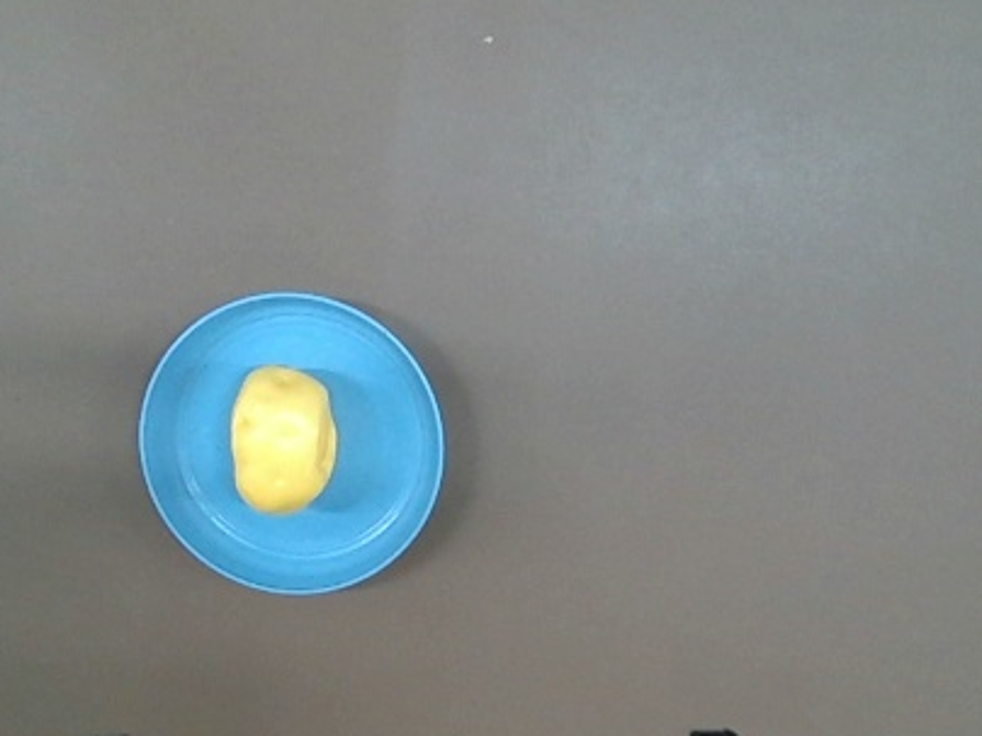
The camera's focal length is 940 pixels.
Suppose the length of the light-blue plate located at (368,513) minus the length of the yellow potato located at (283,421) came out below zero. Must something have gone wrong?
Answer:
yes
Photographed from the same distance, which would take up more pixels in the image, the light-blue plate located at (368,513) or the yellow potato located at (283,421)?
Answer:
the light-blue plate
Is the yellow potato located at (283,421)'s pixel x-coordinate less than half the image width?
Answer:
yes
